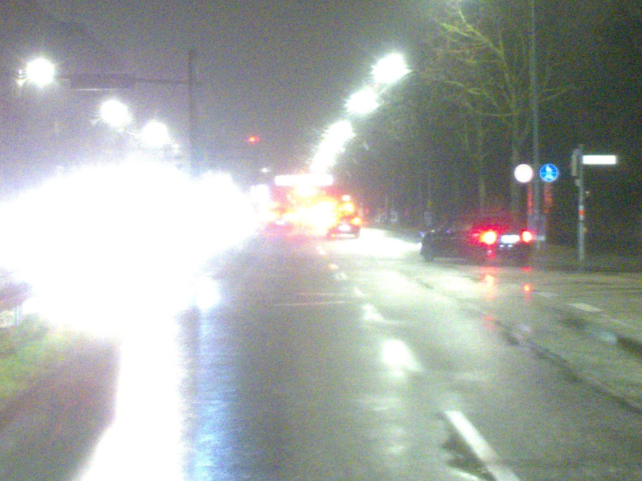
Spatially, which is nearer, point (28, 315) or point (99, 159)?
point (28, 315)

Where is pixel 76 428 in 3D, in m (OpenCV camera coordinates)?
(-1.73, 1.32, 10.67)

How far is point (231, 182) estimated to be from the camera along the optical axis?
139ft

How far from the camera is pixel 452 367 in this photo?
48.3ft

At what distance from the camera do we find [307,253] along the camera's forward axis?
42.4 metres

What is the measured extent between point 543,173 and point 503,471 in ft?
146

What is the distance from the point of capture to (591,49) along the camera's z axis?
177 feet

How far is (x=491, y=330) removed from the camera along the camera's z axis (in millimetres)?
19307

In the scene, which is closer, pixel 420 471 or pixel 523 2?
pixel 420 471

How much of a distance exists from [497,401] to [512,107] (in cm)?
4604

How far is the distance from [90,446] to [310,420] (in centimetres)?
180

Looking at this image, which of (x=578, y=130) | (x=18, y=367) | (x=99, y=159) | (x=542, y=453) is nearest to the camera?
(x=542, y=453)

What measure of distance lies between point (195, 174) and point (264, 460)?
3307 cm

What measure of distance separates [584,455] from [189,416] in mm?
3200

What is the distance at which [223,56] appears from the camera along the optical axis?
42.1 m

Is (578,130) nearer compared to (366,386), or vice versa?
(366,386)

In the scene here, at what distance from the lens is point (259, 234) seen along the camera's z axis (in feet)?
139

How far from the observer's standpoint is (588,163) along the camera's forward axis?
46.0 metres

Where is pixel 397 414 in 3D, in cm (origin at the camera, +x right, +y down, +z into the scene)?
(60, 135, 1170)

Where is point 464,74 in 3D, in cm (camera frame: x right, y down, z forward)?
(535, -617, 5634)

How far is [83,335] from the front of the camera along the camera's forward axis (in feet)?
51.4

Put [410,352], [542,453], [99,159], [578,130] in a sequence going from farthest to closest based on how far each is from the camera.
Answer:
1. [578,130]
2. [99,159]
3. [410,352]
4. [542,453]

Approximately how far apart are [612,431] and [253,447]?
8.54ft
